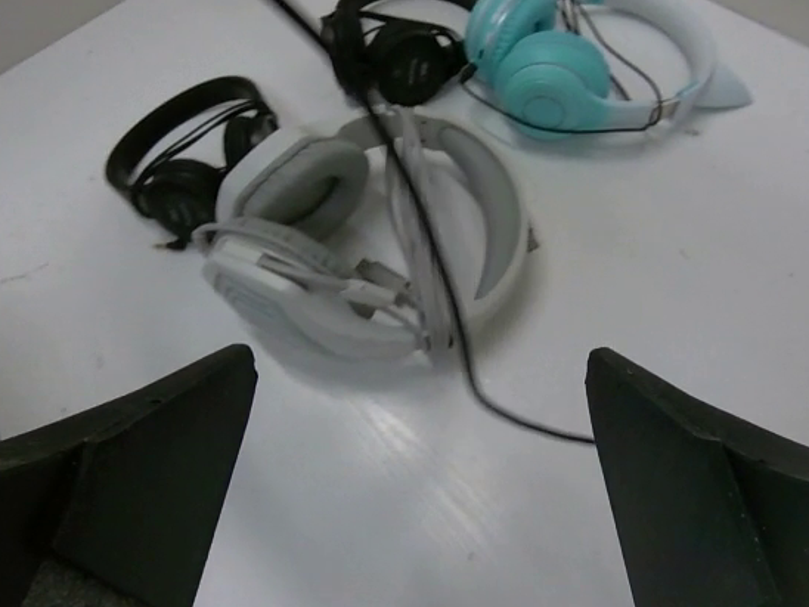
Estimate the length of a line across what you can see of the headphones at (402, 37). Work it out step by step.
Actual span: about 12.4 cm
Opposite edges: (322, 21), (462, 49)
Apparent span = sqrt((462 - 322)^2 + (49 - 21)^2) = 143 px
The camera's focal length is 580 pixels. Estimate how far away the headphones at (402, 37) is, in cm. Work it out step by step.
Depth = focal length * actual span / apparent span = 580 * 12.4 / 143 = 50.3 cm
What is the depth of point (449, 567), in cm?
34.1
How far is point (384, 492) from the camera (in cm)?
36.5
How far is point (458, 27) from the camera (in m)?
0.559
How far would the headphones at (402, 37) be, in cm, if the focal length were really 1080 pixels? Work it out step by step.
Depth = focal length * actual span / apparent span = 1080 * 12.4 / 143 = 93.7 cm
